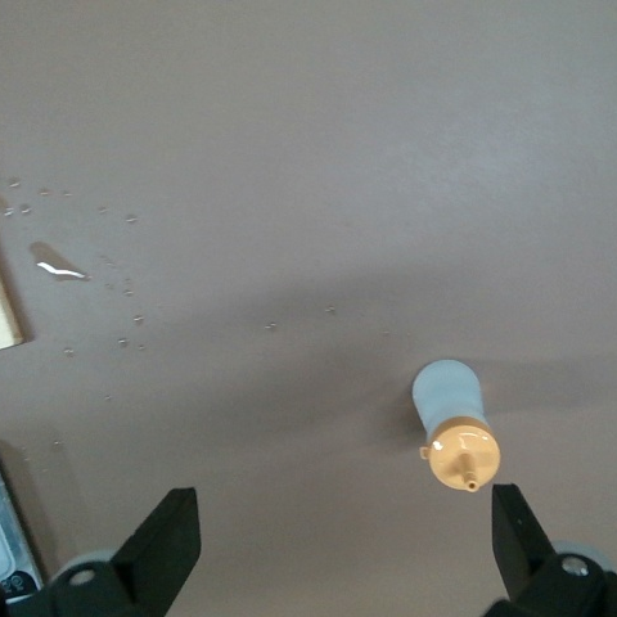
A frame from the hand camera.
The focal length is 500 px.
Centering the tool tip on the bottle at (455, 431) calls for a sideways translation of seven centimetres to the right.
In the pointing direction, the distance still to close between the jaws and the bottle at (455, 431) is twenty centimetres.
